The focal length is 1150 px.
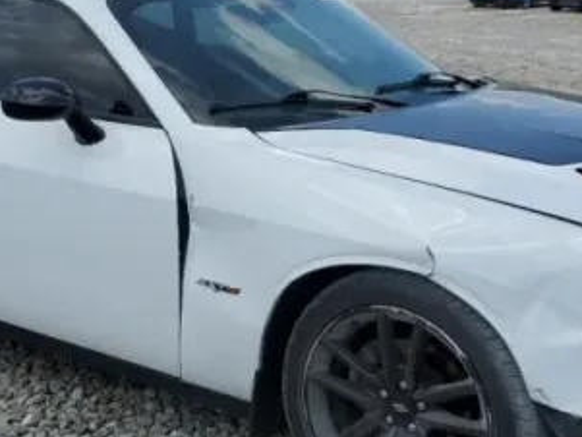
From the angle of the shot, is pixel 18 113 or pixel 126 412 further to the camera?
pixel 126 412

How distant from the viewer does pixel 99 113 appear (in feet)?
11.4

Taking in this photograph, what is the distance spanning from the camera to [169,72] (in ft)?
11.3

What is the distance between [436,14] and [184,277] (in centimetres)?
2504

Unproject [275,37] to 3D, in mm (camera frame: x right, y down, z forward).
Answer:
(-53, -613, 3863)

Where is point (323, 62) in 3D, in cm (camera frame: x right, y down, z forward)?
(11, -53, 386)

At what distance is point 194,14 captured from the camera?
12.3 ft

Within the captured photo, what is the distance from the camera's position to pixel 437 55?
1680 centimetres

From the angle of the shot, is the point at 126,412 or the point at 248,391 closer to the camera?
the point at 248,391

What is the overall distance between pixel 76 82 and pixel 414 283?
132 cm

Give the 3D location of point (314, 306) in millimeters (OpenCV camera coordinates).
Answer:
(62, 236, 3097)

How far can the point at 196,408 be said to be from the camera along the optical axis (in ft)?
12.8

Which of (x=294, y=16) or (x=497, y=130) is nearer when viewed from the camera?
(x=497, y=130)

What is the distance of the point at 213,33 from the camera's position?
371cm

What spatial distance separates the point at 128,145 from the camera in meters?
3.36

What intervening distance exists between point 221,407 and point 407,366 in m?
0.65

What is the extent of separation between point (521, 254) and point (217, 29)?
1.43m

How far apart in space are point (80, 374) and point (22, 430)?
463 mm

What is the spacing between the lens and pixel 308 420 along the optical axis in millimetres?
3190

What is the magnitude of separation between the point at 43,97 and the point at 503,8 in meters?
28.6

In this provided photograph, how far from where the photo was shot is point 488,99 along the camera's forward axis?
3.88 m
